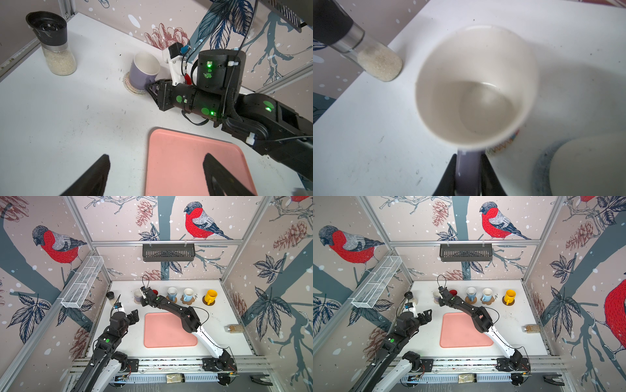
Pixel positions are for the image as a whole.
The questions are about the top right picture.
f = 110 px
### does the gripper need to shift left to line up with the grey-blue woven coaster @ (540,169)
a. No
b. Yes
a.

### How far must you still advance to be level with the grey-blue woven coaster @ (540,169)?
1.0 centimeters.

